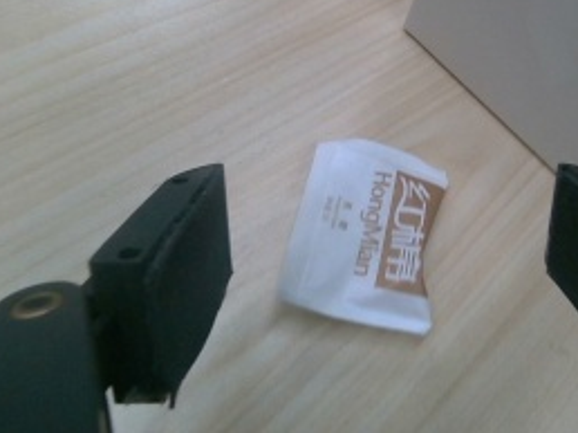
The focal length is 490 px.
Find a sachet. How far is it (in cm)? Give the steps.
Position in the image: (368, 234)
Endpoints: (352, 321), (384, 144)
Apparent size = sqrt((384 - 352)^2 + (321 - 144)^2) = 180 px
True size: about 6.4 cm
Distance = focal length * true size / apparent size = 490 * 6.4 / 180 = 17.4 cm
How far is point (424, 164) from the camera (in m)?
0.18
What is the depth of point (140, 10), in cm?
19.9
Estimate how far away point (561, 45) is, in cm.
16.2
